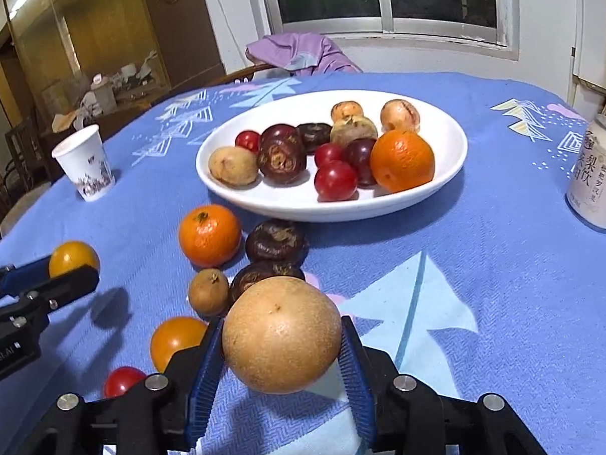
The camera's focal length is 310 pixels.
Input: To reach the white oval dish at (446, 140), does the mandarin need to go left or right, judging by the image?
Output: right
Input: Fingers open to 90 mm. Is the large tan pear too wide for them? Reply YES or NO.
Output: NO
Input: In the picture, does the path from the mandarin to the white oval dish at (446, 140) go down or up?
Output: up
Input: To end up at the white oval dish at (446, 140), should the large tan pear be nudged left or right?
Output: right
